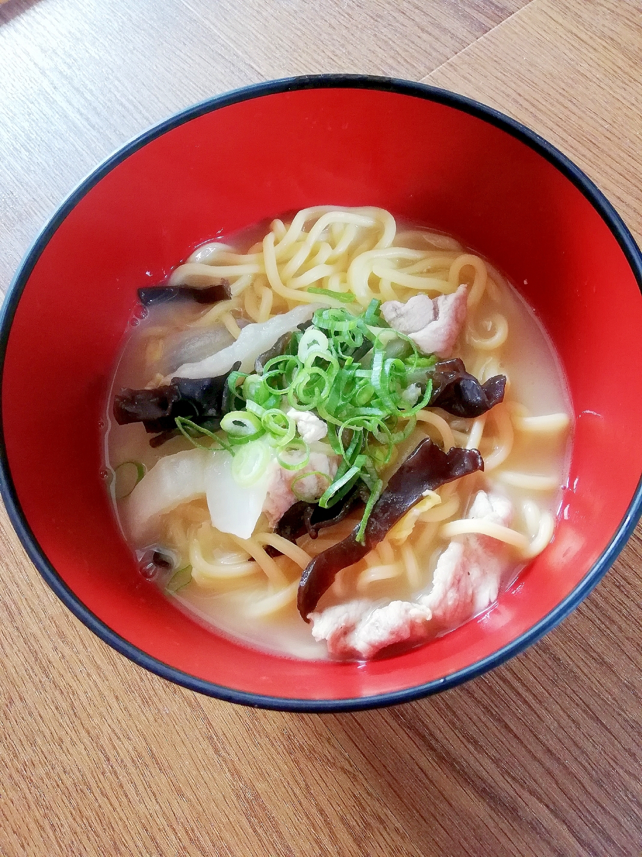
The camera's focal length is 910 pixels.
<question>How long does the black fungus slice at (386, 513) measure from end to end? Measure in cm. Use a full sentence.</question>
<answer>The true length of the black fungus slice at (386, 513), not its pixel size, is 6.0 centimetres.</answer>
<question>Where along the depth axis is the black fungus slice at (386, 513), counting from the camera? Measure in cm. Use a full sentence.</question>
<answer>Seen from the camera, the black fungus slice at (386, 513) lies at a depth of 24.8 centimetres.</answer>
